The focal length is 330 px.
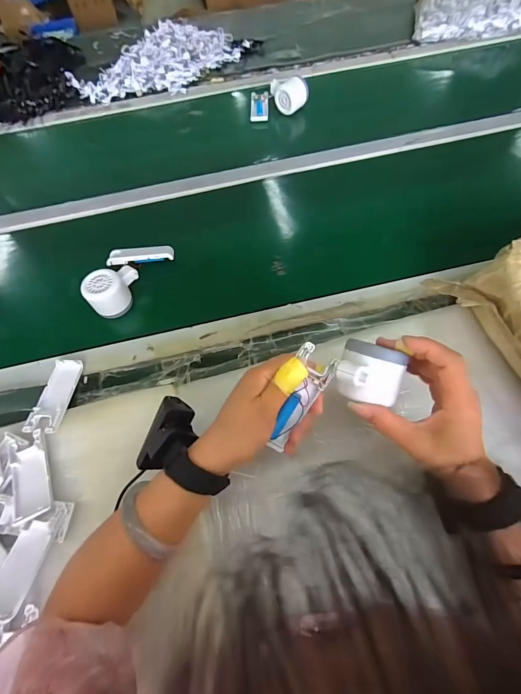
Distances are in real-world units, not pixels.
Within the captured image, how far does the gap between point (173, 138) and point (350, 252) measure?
50.7 centimetres

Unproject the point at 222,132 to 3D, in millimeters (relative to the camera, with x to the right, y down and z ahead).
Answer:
(-88, -499, 771)

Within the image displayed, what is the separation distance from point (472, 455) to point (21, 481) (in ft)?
1.55

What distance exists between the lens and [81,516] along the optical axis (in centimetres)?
36.4

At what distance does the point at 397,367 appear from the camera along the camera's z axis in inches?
11.84

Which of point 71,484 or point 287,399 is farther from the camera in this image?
point 71,484

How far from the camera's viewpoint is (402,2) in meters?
0.96

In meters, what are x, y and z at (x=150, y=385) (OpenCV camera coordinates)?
(-0.149, 0.052, 0.450)

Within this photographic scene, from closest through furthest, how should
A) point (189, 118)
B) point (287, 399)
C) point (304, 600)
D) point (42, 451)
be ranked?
1. point (287, 399)
2. point (304, 600)
3. point (42, 451)
4. point (189, 118)

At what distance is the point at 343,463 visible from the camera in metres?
0.38

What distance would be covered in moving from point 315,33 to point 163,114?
581 millimetres

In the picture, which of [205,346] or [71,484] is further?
[205,346]

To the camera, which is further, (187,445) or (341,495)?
(341,495)

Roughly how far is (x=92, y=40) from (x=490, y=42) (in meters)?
1.06

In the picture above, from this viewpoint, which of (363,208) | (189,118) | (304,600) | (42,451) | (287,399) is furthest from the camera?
(189,118)

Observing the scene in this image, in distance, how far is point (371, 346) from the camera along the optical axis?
0.31 metres

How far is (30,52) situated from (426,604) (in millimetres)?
1413

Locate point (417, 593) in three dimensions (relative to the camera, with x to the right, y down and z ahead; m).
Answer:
(0.153, 0.241, 0.323)

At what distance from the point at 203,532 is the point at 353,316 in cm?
33.5

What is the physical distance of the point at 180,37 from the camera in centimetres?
83.5

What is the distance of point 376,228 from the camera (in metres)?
0.72

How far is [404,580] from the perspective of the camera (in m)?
0.33

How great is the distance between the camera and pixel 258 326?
0.48 meters
